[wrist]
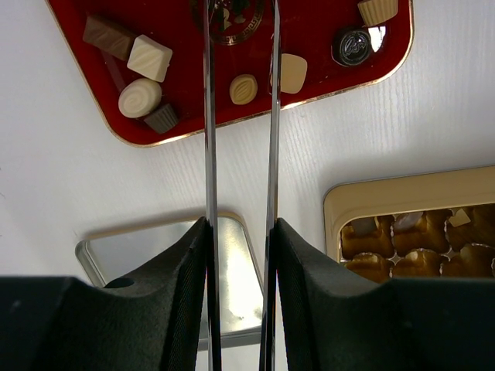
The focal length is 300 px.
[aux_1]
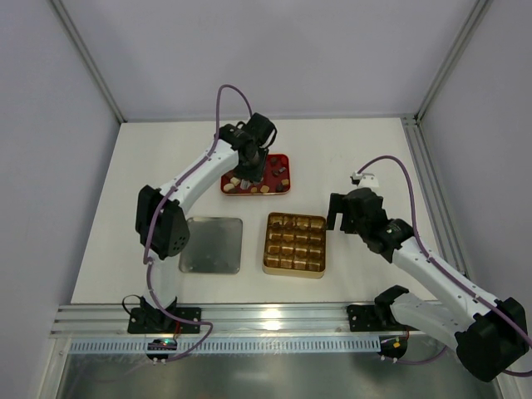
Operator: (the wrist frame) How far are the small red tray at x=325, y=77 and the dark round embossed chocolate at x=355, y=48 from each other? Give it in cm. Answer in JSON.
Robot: {"value_cm": 3.0}
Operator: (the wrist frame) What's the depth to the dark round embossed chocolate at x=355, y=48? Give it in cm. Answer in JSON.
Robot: {"value_cm": 21.5}
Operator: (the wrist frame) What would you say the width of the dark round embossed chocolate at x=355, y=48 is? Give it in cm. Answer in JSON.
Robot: {"value_cm": 2.6}
